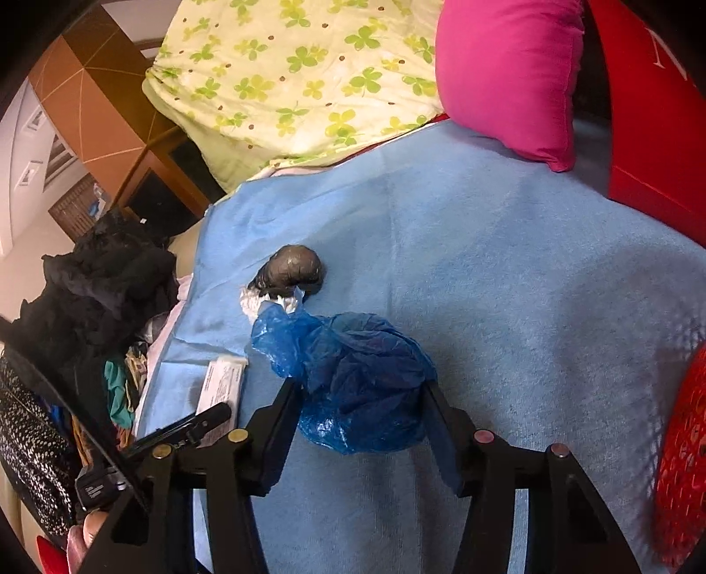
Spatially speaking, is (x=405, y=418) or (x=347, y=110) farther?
(x=347, y=110)

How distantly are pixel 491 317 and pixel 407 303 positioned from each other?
7.1 centimetres

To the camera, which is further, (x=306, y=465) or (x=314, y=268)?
(x=314, y=268)

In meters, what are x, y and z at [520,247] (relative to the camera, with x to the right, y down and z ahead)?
(0.136, -0.054, 0.193)

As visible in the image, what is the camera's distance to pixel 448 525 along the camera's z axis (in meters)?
0.111

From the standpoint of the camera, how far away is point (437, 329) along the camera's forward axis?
191mm

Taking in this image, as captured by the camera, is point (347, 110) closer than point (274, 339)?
No

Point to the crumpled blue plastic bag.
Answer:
(353,384)

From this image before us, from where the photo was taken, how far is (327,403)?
0.350ft

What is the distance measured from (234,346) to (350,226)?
219 millimetres

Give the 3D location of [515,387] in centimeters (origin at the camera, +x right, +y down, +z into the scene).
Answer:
(9.6, 4.6, 14.0)

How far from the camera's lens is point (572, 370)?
125mm

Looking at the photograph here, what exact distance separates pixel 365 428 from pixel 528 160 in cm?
35.0

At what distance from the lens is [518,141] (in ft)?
0.793

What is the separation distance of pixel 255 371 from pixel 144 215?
107.7 centimetres

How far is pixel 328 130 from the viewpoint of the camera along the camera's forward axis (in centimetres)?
61.9

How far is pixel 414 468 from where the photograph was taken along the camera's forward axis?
0.468 ft

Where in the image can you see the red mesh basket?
(681, 463)

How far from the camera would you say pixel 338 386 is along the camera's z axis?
0.349ft
